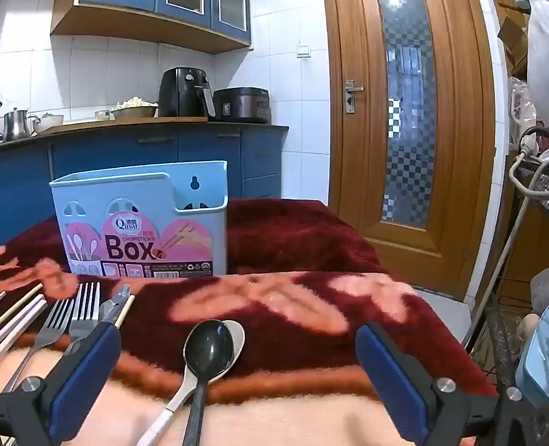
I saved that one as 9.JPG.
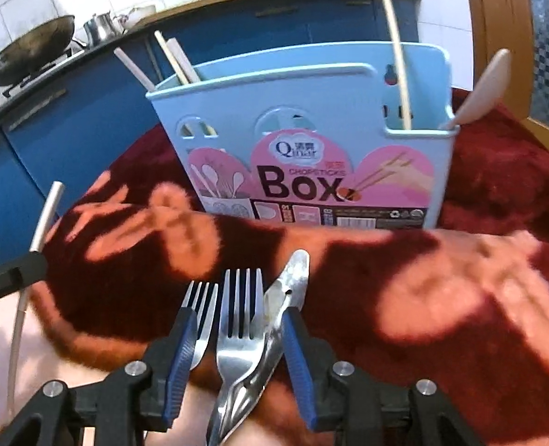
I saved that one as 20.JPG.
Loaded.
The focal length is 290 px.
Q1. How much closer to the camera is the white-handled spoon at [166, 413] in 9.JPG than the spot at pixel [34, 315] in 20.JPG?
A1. 6.0 centimeters

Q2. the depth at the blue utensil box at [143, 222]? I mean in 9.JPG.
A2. about 24.7 centimeters

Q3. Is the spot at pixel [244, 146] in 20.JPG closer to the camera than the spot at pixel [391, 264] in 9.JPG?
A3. yes

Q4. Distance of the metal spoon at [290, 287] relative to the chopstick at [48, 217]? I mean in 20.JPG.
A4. about 15.5 centimeters

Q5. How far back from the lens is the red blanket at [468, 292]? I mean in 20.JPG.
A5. about 12.9 centimeters

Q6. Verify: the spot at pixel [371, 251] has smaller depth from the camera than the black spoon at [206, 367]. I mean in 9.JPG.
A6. no

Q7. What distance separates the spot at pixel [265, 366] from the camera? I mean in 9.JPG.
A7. about 15.9 centimeters

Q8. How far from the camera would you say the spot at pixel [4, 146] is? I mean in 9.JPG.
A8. about 43.7 centimeters

